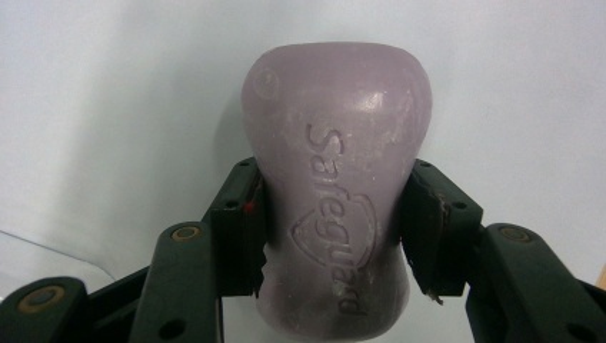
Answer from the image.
Between the point at (70, 70) and the point at (406, 243), the greater distance from the camera belongs to the point at (70, 70).
Between the point at (418, 270) and the point at (485, 185), the greater distance from the camera belongs to the point at (485, 185).
Between the point at (313, 263) and the point at (272, 29), the greater distance from the camera belongs to the point at (272, 29).
